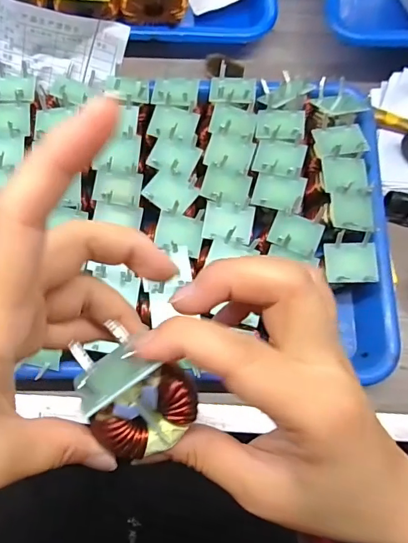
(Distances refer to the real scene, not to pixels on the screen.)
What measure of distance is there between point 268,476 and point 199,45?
0.374 meters

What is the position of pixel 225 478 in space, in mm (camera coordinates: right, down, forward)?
(7, 84, 171)

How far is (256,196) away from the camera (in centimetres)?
35.2

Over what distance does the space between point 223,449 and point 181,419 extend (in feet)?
0.069

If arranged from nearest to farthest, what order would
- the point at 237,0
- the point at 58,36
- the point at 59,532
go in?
the point at 58,36
the point at 59,532
the point at 237,0

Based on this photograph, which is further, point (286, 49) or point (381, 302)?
point (286, 49)

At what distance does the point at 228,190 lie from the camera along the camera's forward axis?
1.150 ft

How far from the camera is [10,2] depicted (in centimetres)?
32.0

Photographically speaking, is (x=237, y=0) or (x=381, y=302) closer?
(x=381, y=302)

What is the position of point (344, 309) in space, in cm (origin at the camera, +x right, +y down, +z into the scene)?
(10.6, 3.5, 37.8)

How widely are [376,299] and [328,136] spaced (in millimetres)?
130

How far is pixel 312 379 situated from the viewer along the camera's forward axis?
6.13 inches

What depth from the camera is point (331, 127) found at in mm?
383

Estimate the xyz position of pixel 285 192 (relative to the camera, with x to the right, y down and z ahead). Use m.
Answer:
(0.055, -0.055, 0.355)

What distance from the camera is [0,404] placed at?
0.426ft

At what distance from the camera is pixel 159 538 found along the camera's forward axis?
410 mm

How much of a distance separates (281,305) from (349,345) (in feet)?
0.754

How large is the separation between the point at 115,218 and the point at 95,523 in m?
0.298

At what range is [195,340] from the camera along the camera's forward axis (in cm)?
14.7

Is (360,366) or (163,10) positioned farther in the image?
(163,10)

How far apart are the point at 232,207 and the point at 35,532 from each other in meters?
0.357

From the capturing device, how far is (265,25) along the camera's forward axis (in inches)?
16.84

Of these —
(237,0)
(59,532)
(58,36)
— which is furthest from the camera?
(237,0)
